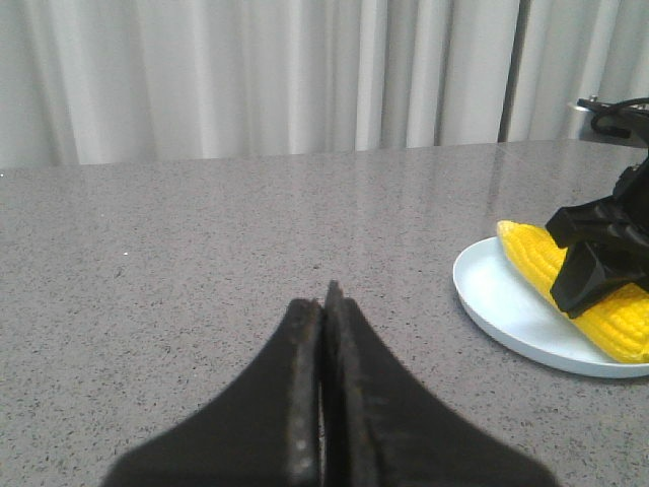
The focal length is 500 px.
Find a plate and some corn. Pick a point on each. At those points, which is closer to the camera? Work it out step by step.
Plate: pixel (499, 299), depth ≈ 41.6 cm
Corn: pixel (616, 324), depth ≈ 33.8 cm
Comparison: 33.8 < 41.6
Closer to the camera: corn
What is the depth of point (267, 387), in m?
0.078
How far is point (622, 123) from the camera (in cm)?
34.1
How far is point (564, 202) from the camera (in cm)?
60.6
